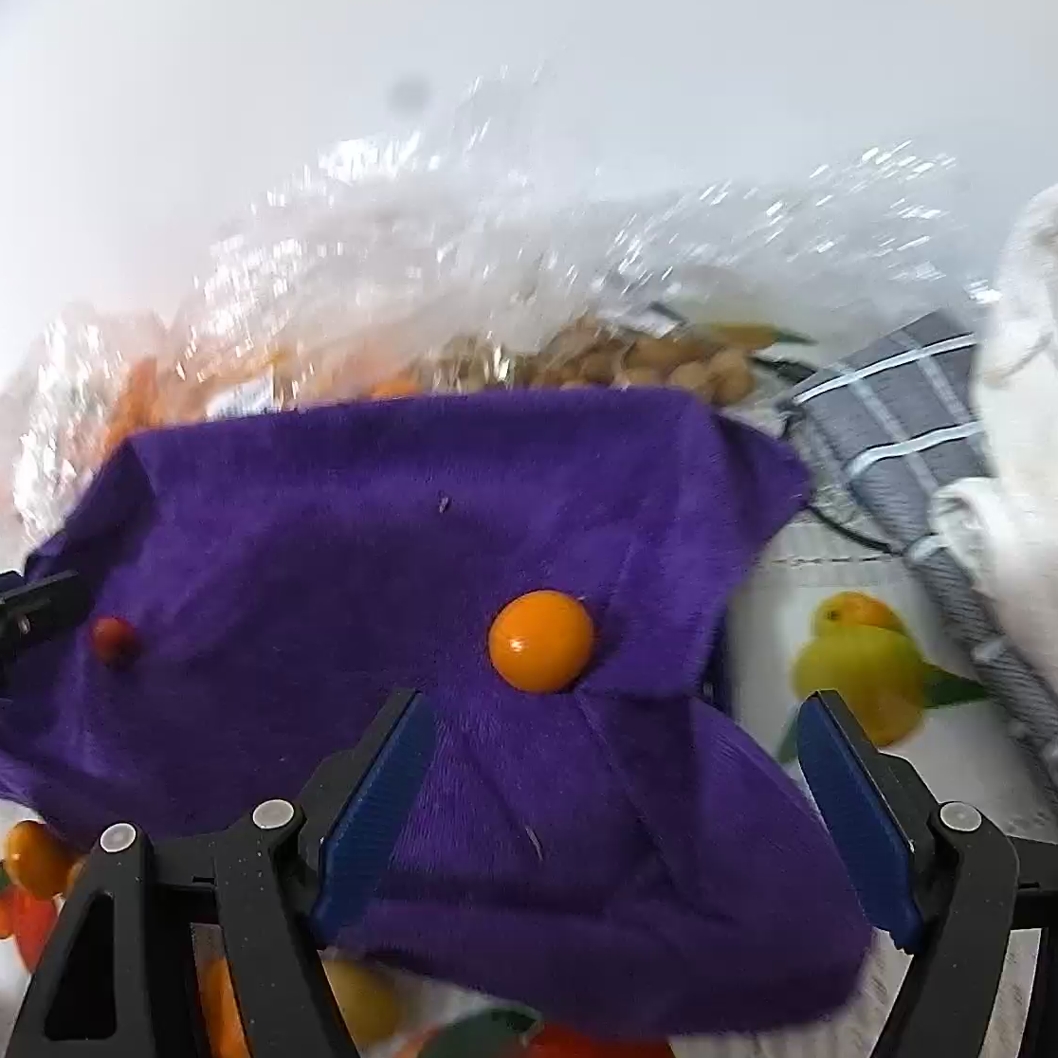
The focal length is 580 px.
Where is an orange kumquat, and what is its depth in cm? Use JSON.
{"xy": [542, 640], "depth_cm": 17.2}
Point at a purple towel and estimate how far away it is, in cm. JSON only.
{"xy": [377, 545], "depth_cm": 23.1}
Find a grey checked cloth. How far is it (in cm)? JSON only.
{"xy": [908, 472], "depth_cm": 20.3}
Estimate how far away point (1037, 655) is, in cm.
14.9
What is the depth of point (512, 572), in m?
0.22
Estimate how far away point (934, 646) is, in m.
0.19
